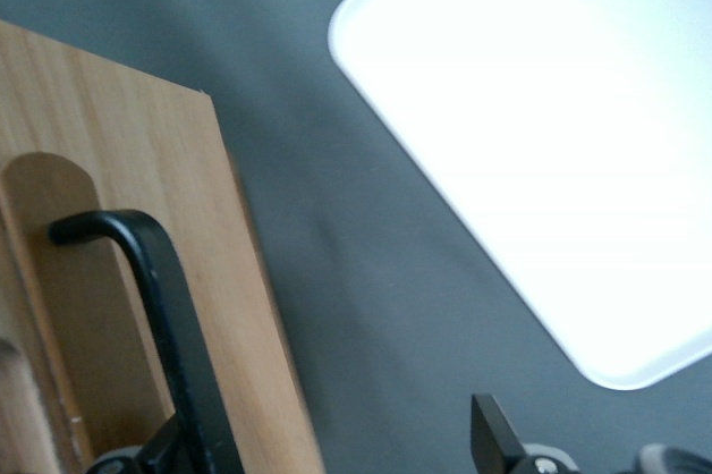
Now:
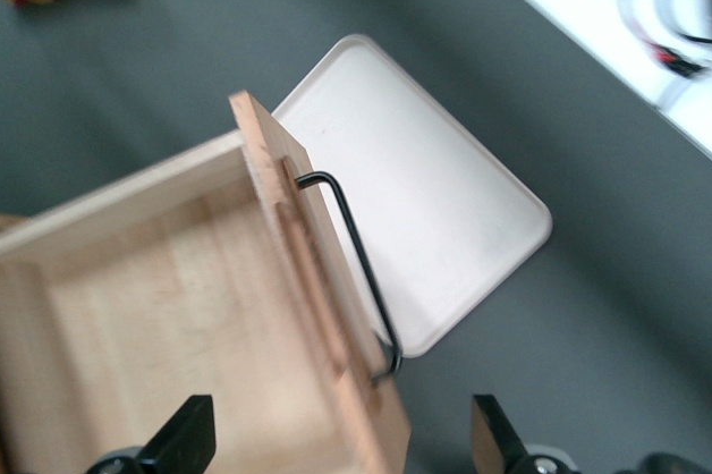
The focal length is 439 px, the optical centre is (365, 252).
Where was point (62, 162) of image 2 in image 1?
[64, 15]
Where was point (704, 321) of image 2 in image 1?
out of view
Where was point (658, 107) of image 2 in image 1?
out of view
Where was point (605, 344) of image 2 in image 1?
out of view
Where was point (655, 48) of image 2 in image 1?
out of view
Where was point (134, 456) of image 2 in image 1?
on the gripper
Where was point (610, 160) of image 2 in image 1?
out of view
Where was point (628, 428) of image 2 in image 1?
out of view
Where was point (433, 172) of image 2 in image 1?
out of view
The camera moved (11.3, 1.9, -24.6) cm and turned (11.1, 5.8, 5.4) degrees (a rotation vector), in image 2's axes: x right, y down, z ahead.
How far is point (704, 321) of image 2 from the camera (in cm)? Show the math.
In image 1: out of view, so can't triangulate
Estimated depth ≈ 51.7 cm
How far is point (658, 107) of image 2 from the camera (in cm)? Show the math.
In image 1: out of view, so can't triangulate
Estimated depth ≈ 52.8 cm
